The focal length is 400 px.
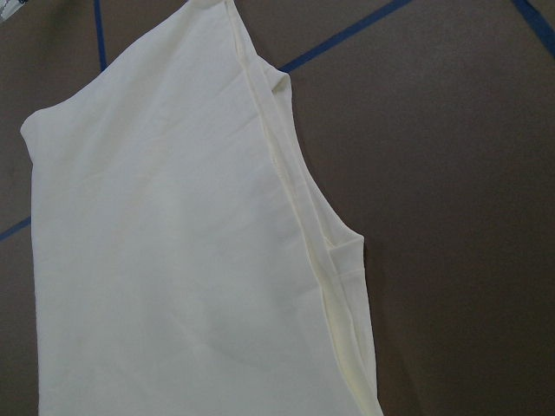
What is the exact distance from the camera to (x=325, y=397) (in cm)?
27.1

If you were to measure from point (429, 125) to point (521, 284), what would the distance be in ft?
0.411

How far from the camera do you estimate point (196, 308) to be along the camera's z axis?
33.7 centimetres

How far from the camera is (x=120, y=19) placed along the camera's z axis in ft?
1.683

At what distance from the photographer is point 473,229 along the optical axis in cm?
26.3

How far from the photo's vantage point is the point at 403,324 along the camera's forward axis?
0.265 m

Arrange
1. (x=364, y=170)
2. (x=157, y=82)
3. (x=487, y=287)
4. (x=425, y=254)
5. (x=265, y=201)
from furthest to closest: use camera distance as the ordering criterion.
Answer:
1. (x=157, y=82)
2. (x=265, y=201)
3. (x=364, y=170)
4. (x=425, y=254)
5. (x=487, y=287)

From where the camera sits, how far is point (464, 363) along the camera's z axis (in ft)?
0.801

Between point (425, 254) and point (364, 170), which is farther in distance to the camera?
point (364, 170)

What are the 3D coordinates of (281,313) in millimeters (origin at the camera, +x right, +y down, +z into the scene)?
(2, 80, 302)

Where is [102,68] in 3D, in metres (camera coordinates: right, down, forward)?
(-0.219, -0.172, 0.498)

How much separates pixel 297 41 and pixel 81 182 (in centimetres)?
28.1

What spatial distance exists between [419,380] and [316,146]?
18.8 centimetres

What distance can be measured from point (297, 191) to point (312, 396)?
152 millimetres

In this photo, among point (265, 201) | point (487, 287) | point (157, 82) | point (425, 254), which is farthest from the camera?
point (157, 82)

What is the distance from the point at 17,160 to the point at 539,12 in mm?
585

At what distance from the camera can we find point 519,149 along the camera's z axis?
0.866 feet

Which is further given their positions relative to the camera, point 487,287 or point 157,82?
point 157,82

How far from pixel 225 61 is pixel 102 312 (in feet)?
0.892

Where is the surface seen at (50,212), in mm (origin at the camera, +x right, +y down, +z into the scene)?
(-260, 7, 457)

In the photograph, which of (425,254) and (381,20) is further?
(381,20)

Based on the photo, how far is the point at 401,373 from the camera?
25.8 centimetres

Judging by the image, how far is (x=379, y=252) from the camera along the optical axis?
0.286 metres
